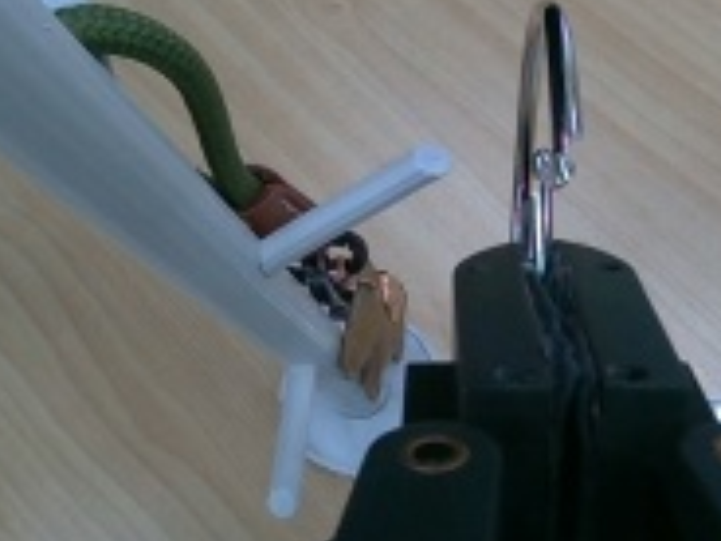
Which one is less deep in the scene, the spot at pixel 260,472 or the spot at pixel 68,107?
spot at pixel 68,107
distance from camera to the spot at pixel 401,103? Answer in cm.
35.5
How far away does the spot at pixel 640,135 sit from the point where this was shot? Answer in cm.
32.3
